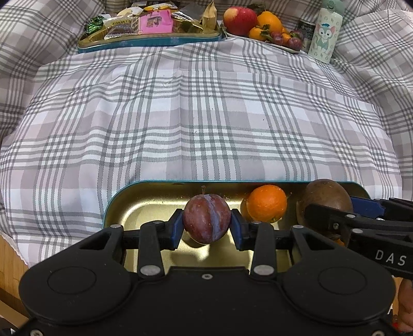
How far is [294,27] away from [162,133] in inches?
19.91

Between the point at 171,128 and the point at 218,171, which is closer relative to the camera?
the point at 218,171

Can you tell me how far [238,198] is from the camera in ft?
0.632

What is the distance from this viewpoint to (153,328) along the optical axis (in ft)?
0.117

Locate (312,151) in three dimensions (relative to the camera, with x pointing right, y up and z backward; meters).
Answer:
(0.134, 0.022, -0.221)

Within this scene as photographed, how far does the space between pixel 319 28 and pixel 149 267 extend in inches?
21.88

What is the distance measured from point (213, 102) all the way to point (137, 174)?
13.5 cm

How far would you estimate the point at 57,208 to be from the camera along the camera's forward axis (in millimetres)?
157

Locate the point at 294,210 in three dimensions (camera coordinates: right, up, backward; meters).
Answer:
(0.095, -0.046, -0.195)

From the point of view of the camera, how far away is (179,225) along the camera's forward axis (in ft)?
0.401

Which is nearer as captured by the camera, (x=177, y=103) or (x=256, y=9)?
(x=177, y=103)

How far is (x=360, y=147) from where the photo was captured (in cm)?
23.8

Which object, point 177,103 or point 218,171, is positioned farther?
point 177,103

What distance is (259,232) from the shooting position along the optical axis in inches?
3.58

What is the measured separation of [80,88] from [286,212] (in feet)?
1.092

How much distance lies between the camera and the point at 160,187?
17.3 centimetres

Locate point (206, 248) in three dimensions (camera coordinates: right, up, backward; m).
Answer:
(-0.002, -0.076, -0.173)

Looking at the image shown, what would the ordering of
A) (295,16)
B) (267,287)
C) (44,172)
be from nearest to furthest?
1. (267,287)
2. (44,172)
3. (295,16)

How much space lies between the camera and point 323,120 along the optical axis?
0.255 metres

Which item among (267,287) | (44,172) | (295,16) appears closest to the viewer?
(267,287)

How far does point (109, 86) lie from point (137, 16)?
0.207m

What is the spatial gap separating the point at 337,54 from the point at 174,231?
56.8 centimetres

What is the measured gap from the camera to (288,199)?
0.647ft
